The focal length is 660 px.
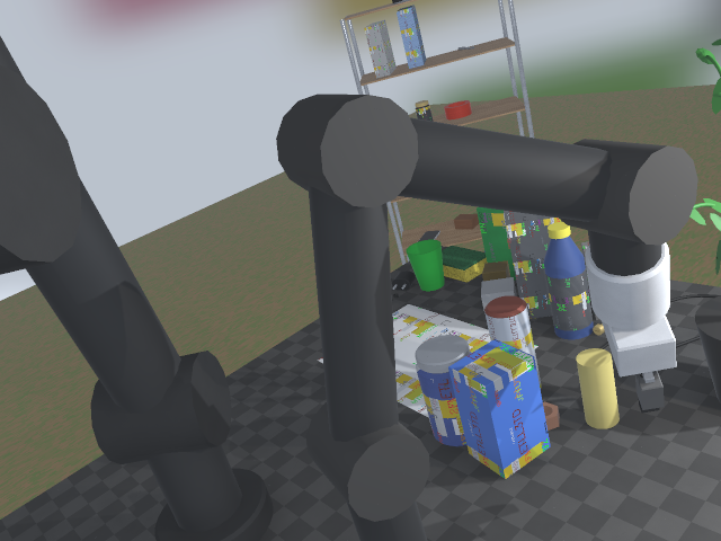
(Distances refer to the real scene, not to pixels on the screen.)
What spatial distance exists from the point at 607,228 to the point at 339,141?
22.2 centimetres

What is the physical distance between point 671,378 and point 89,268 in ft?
2.28

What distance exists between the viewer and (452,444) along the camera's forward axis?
81.0 cm

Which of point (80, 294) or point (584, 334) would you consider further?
point (584, 334)

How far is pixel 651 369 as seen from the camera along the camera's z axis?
59.3cm

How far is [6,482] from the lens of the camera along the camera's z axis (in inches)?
97.44

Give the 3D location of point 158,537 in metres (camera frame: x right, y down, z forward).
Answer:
(-0.233, 0.307, 0.757)

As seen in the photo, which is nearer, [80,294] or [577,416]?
[80,294]

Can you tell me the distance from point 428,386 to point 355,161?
1.389 feet

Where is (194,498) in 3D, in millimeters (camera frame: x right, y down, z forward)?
(-184, 253, 727)

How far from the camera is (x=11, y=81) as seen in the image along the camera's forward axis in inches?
13.42

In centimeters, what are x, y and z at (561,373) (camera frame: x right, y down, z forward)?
(27.5, 14.1, 89.7)

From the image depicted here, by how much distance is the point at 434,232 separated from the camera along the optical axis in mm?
2946

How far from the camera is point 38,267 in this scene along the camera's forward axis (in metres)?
0.57

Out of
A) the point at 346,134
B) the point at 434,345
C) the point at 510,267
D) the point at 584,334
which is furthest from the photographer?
the point at 510,267

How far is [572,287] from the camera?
3.046 ft

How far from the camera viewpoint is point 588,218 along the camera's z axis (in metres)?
0.50

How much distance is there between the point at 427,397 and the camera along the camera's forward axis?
2.619 feet

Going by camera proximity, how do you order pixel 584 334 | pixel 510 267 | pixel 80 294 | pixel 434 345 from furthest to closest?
pixel 510 267 → pixel 584 334 → pixel 434 345 → pixel 80 294

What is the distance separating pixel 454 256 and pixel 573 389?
0.46 meters

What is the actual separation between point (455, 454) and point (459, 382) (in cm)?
11.7

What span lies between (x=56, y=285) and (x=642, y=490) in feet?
2.00

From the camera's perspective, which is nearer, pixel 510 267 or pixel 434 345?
pixel 434 345
